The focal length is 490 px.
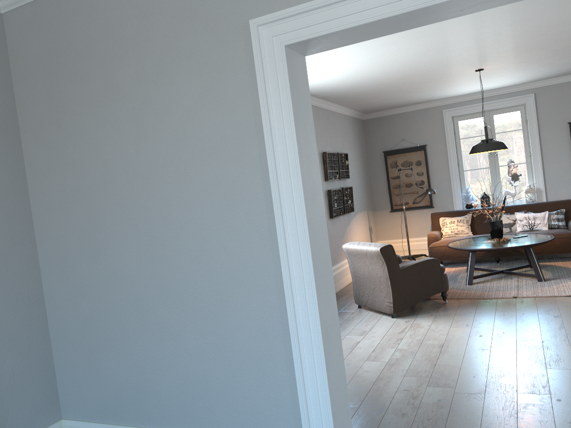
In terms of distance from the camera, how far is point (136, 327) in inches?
99.4

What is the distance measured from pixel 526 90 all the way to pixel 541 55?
86.5 inches

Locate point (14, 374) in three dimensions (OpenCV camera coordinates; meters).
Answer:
(-1.42, 0.85, 2.59)

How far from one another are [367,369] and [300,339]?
79.6 inches

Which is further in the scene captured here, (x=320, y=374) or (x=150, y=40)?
(x=150, y=40)

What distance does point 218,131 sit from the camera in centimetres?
222

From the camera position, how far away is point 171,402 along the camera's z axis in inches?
97.3

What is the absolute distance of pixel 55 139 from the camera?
2651mm

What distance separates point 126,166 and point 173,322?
0.81 metres

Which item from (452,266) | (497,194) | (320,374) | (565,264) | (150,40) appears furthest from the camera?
(497,194)

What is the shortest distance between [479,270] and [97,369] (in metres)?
5.63

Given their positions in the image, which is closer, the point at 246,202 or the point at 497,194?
the point at 246,202

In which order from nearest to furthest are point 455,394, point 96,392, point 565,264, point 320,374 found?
point 320,374, point 96,392, point 455,394, point 565,264

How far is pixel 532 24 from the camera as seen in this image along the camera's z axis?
4631mm

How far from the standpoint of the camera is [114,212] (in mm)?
2523

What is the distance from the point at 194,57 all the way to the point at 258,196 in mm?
702

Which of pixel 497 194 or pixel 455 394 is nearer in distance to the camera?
pixel 455 394

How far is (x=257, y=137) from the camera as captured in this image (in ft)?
7.02

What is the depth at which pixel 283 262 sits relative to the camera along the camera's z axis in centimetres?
210

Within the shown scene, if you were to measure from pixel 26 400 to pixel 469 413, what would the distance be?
2.52 meters

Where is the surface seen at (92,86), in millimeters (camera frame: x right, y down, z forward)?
(-978, -631, 2511)

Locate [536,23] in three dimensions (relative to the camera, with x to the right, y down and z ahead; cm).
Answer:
(234, -175, 461)

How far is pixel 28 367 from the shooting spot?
2.66 m
